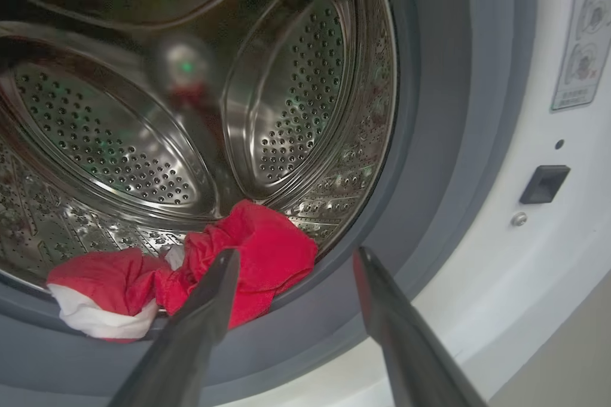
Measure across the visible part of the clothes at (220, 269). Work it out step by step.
Physical size ≈ 18.2 cm
Opposite edges: (64, 322), (313, 239)
Apparent size = √((313 − 64)² + (322 − 239)²) = 262 px
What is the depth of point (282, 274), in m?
0.23
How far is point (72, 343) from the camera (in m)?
0.20
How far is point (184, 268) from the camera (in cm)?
23.9
